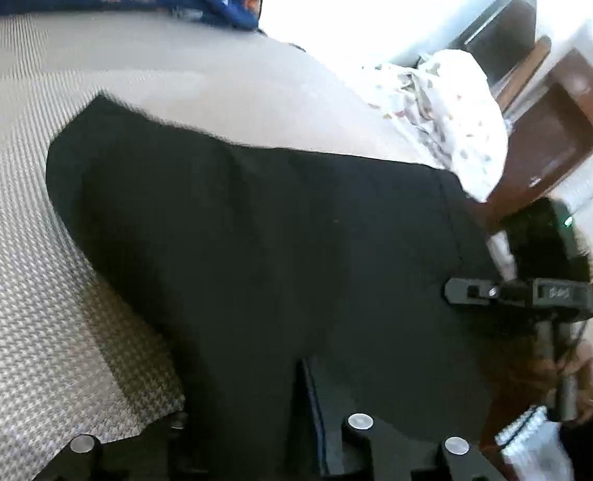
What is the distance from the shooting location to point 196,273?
116 mm

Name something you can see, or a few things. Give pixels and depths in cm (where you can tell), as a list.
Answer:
- white floral pillow (449, 115): 85.6 cm
- black pants (257, 247)

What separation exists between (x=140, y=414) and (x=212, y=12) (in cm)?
49.7

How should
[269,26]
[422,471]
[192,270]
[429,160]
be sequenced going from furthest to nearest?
[429,160]
[269,26]
[192,270]
[422,471]

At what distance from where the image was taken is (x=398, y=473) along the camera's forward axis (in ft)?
0.184

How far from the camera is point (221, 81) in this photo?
28.1 centimetres

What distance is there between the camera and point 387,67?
0.924 meters

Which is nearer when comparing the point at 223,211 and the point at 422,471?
the point at 422,471

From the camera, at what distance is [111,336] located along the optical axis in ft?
0.332

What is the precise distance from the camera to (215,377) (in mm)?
97

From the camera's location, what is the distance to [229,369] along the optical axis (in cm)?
10.2

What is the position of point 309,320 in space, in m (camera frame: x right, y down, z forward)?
(0.006, 0.036, 0.142)

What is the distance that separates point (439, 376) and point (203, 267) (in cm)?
16.2

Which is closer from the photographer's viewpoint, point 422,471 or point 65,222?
point 422,471

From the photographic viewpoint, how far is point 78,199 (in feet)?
0.358

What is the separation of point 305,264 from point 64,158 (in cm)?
12.8

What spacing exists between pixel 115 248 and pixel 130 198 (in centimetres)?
2.0

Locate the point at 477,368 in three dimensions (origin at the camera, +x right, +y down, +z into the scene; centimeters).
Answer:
(13.9, 9.1, 20.2)
